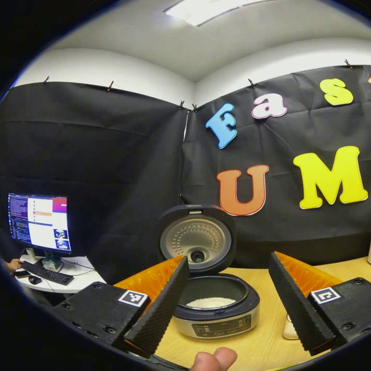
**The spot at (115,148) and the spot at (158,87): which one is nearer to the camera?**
the spot at (115,148)

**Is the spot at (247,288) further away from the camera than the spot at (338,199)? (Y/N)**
N

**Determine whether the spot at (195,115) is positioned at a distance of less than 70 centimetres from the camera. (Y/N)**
N

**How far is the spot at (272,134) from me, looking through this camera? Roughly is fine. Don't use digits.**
seventy-one centimetres

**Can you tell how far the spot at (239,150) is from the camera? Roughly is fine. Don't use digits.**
eighty-five centimetres

